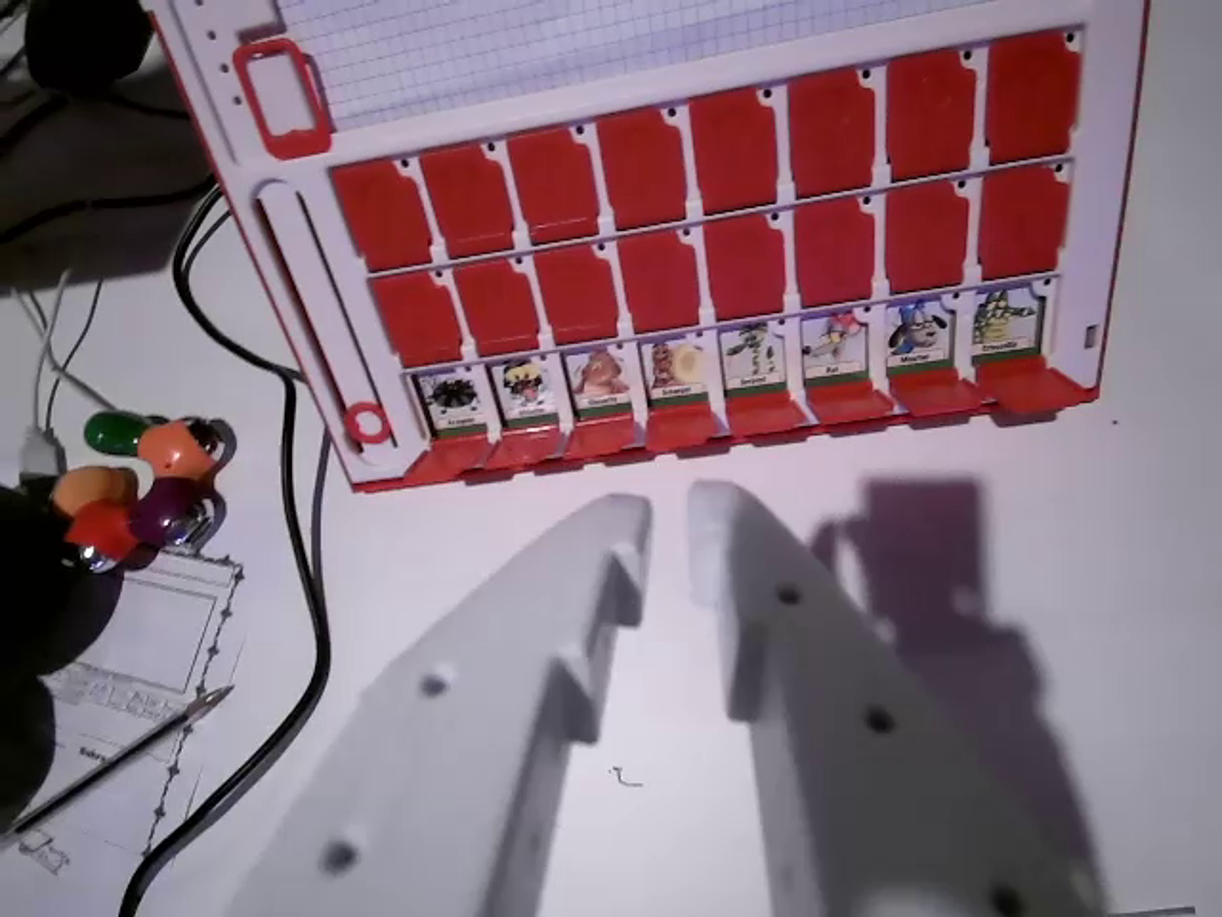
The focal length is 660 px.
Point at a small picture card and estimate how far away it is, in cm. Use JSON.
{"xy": [753, 348], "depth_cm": 26.1}
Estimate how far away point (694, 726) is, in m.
0.249
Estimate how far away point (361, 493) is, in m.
0.299
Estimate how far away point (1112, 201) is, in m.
0.222
